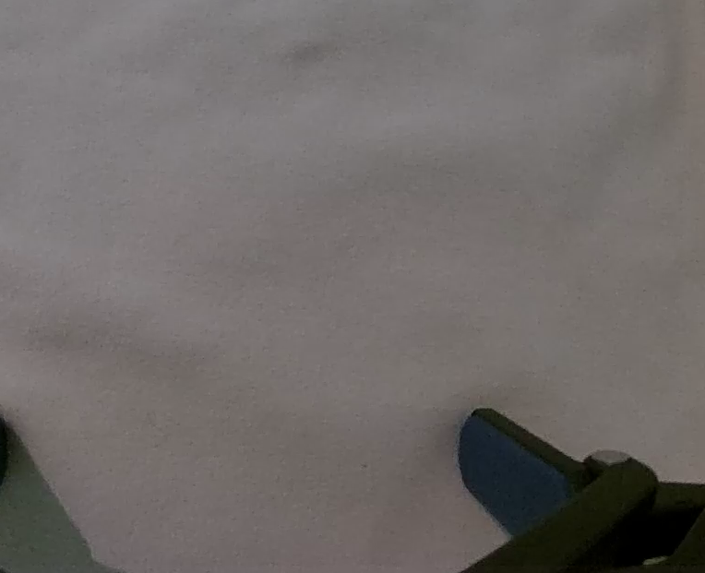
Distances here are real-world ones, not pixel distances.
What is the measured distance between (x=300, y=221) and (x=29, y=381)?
73mm

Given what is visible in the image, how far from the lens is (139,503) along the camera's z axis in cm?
13.9

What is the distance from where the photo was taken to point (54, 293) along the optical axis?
14.8 cm

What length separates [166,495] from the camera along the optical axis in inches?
5.54

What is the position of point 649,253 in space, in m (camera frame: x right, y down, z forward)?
(0.081, -0.008, 0.177)

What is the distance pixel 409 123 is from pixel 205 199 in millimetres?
56

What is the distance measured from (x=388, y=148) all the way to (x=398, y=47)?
3.1 centimetres

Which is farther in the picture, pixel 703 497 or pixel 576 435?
pixel 576 435

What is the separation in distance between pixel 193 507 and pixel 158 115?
95 millimetres

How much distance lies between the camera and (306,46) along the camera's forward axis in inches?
6.90

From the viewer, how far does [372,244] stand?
0.16 metres

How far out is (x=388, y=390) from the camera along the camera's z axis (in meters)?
0.15

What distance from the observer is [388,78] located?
17.6cm

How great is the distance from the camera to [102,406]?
0.14 metres

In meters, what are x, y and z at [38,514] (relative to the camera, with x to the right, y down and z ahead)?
(-0.067, 0.051, 0.135)

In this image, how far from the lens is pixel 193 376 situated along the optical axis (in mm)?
149

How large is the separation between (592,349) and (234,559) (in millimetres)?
99

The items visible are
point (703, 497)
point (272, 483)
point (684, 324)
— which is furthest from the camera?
point (684, 324)

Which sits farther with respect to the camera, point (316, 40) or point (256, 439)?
point (316, 40)

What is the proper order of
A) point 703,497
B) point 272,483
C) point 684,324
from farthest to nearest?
1. point 684,324
2. point 272,483
3. point 703,497

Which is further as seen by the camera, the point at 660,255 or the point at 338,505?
the point at 660,255

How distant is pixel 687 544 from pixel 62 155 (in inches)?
6.11

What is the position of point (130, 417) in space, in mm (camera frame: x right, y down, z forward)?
(-48, 29, 144)
